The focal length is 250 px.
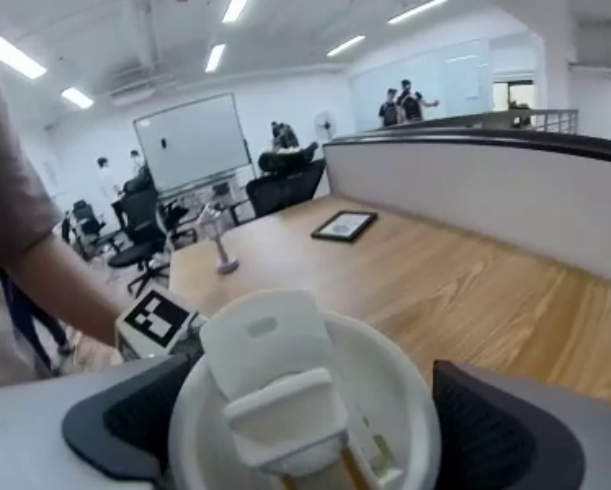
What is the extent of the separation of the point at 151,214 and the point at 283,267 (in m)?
2.406

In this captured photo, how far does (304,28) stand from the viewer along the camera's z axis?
178.63 inches

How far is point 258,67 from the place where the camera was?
16.456 ft

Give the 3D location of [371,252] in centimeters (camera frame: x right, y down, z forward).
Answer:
(17.8, 2.0, 64.8)

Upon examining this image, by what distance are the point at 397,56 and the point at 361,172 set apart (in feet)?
19.250

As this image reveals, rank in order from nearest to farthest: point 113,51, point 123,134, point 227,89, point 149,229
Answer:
point 149,229, point 113,51, point 123,134, point 227,89

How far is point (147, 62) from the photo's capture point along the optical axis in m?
3.707

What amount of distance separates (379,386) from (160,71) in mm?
6266

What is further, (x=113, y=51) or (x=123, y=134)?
(x=123, y=134)

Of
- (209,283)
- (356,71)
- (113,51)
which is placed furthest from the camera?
(356,71)

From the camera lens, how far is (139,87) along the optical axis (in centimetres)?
406.7

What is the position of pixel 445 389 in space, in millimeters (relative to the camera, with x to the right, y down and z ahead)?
(51, 54, 76)

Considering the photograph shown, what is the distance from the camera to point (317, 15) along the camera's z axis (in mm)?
4053

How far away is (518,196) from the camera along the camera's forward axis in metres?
0.471

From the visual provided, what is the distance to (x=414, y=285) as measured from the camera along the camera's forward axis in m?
0.494

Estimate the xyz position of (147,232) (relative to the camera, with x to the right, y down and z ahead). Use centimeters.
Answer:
(-166.3, -12.9, 234.6)

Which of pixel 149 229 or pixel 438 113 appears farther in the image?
pixel 438 113

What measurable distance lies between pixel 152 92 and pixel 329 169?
5361 mm

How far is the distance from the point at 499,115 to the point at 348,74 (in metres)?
5.636

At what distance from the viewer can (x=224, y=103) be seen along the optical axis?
2.606 m

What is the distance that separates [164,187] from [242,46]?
429.5 cm

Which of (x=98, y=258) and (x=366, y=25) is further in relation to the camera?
(x=366, y=25)

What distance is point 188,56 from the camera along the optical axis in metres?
4.197
